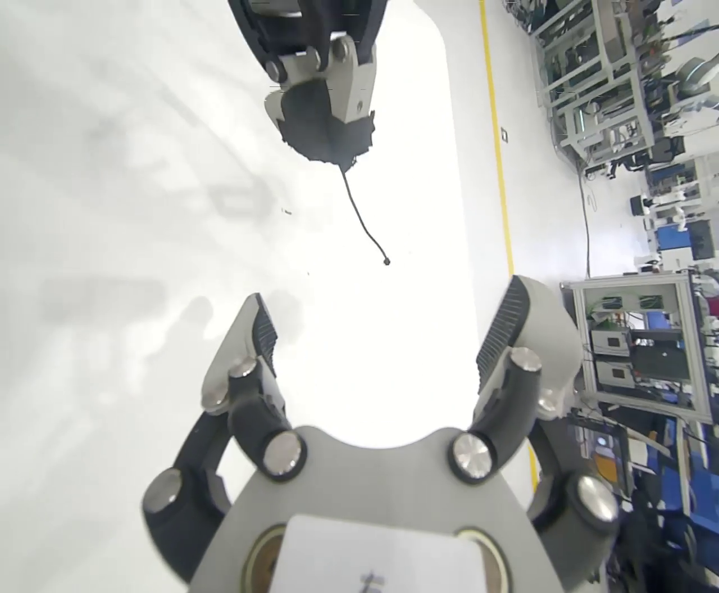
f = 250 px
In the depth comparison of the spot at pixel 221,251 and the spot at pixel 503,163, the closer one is the spot at pixel 221,251.
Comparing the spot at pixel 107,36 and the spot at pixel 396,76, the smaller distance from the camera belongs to the spot at pixel 107,36.
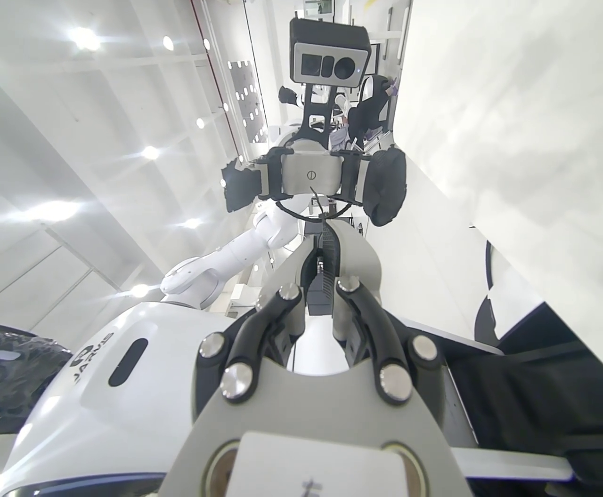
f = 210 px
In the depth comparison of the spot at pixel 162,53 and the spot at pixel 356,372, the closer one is the spot at pixel 356,372.
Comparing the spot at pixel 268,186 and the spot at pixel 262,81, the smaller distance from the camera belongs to the spot at pixel 268,186.
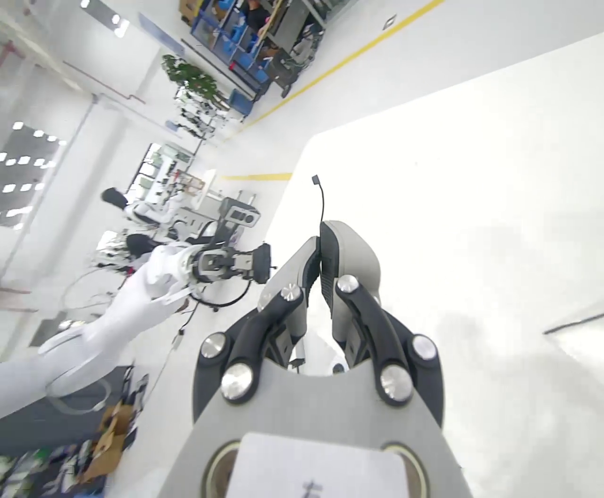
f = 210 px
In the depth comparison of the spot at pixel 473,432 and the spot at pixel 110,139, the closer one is the spot at pixel 473,432.
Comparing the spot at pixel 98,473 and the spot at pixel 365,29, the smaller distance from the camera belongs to the spot at pixel 365,29.
